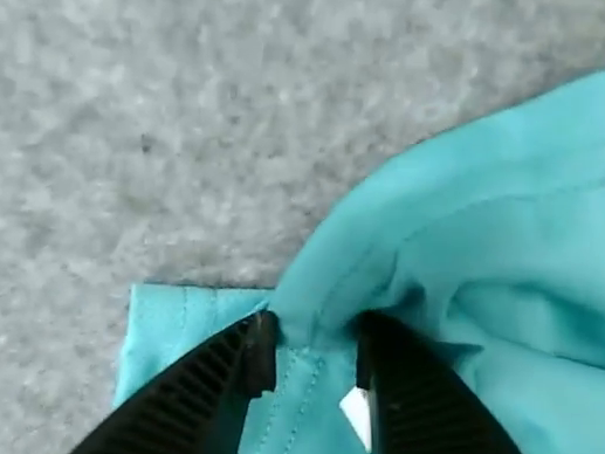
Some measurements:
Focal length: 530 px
In this picture, how far from the camera is the point at 533,25?
[1] 10.8 cm
[2] 7.5 cm
[1] 10.8 cm
the camera and the point at 317,313 less than 9 cm apart?
[1] Yes
[2] No
[2] No
The point at 301,398 is it farther from camera than the point at 201,390?
[1] Yes
[2] No
[1] Yes
Which sits in front relative to the camera, the point at 207,297 or the point at 379,46?
[1] the point at 207,297
[2] the point at 379,46
[2] the point at 379,46
What distance separates the point at 426,36 from the camera?
[1] 10.9 cm
[2] 5.5 cm
[1] 10.9 cm
